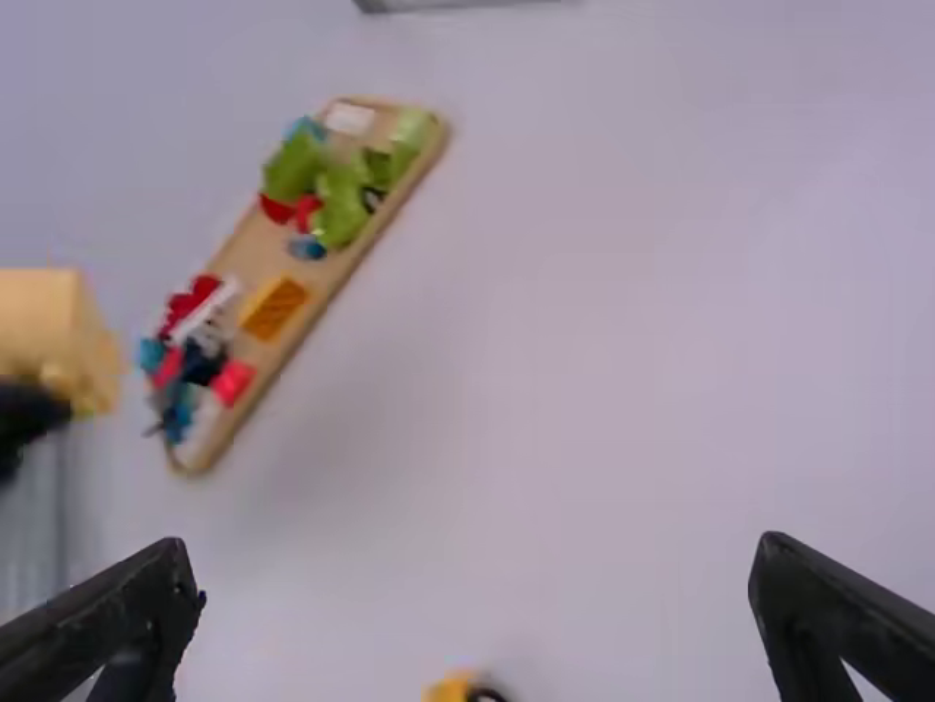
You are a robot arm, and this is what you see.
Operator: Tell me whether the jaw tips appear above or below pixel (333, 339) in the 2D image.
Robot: below
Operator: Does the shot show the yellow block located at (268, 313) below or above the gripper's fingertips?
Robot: above
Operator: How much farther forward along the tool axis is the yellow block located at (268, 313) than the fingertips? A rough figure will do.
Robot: around 38 centimetres
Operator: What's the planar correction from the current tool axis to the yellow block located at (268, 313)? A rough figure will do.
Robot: left by 17 centimetres / down by 10 centimetres
